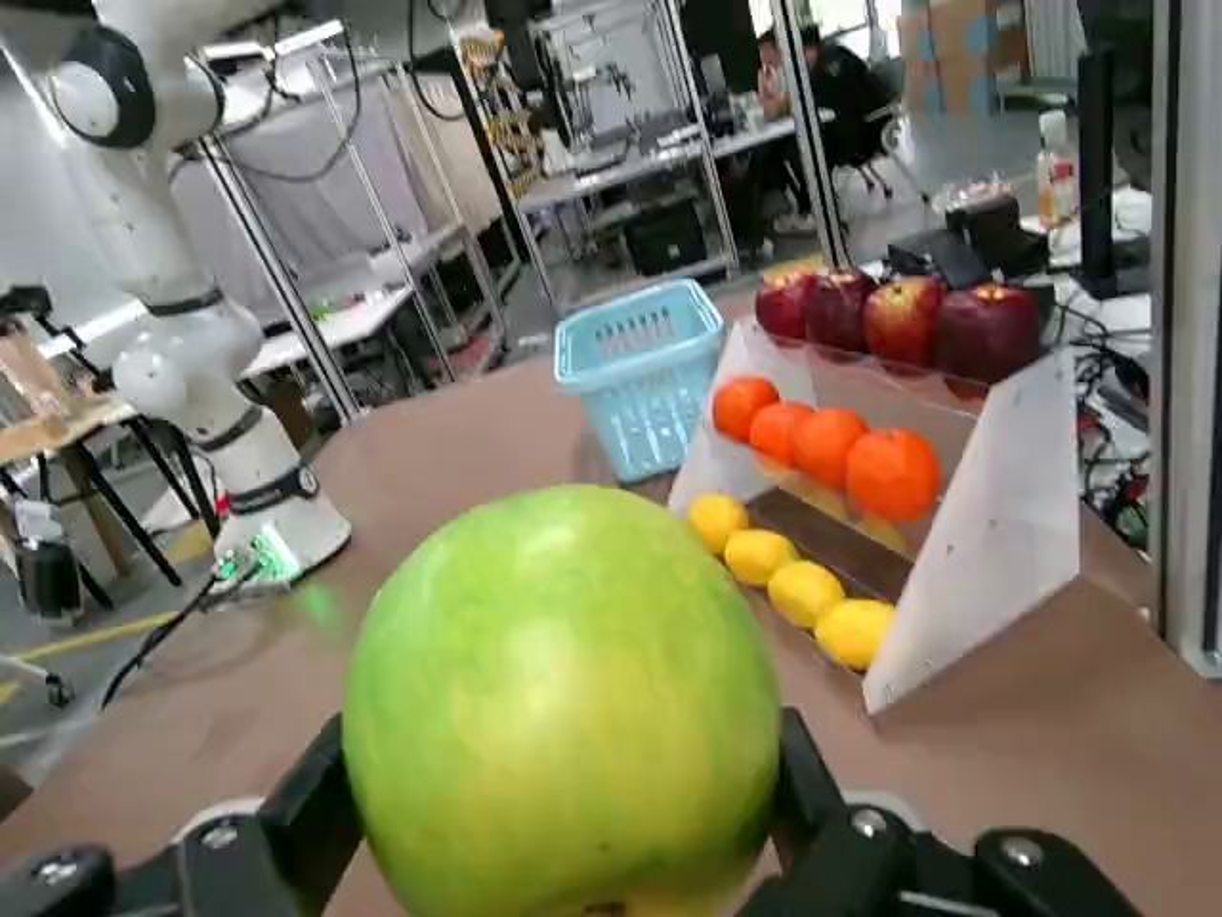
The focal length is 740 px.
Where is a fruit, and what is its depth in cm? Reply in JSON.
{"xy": [562, 705], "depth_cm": 10.4}
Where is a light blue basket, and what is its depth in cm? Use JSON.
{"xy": [638, 371], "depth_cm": 91.4}
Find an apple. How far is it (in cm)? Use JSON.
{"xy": [902, 310], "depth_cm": 59.8}
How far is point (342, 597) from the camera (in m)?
0.994
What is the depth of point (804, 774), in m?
0.114
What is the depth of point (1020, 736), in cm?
52.2
